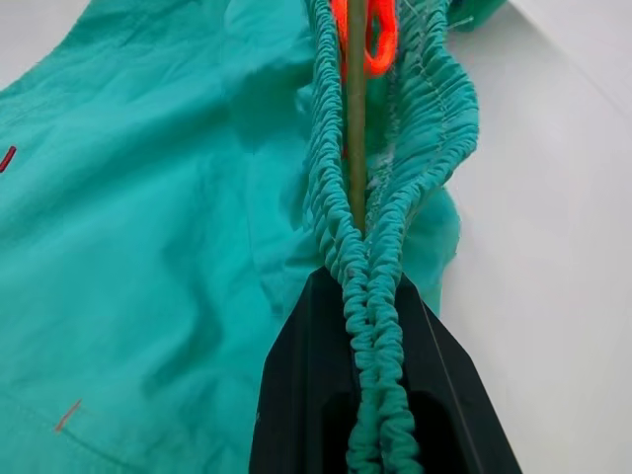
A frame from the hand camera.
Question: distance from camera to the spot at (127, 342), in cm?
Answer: 13.9 centimetres

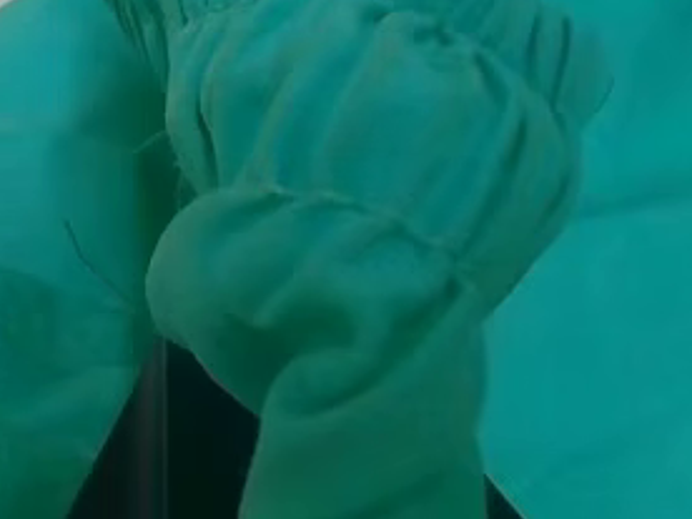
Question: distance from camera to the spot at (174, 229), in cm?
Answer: 6.3 centimetres

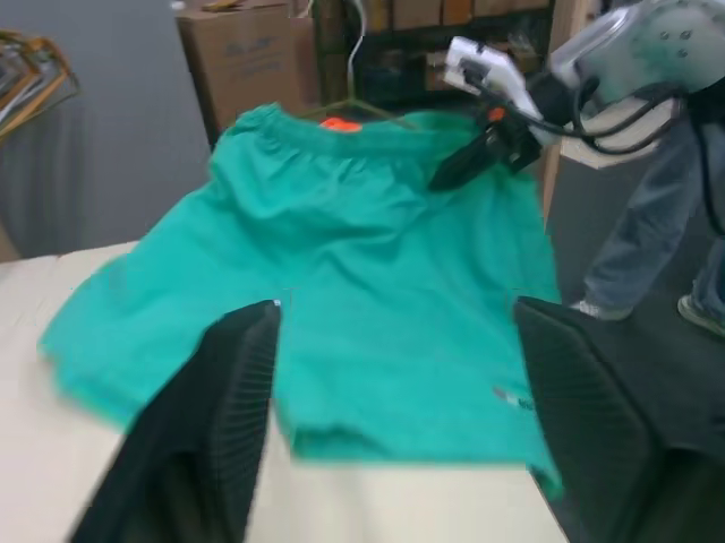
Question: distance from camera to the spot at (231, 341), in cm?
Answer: 7.9 centimetres

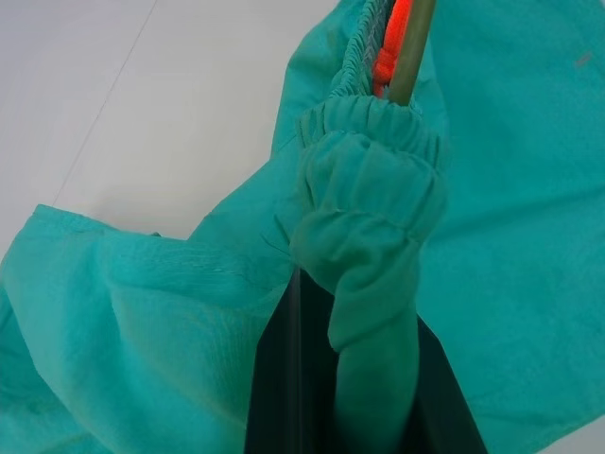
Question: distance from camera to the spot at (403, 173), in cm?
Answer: 6.1 centimetres

